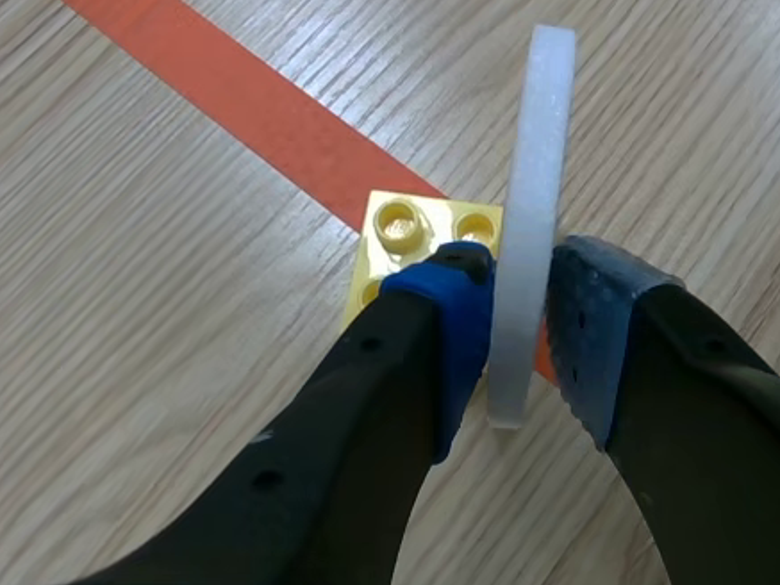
How long is the white disc from one end to the other? Answer in mm. Answer: 74 millimetres end to end.
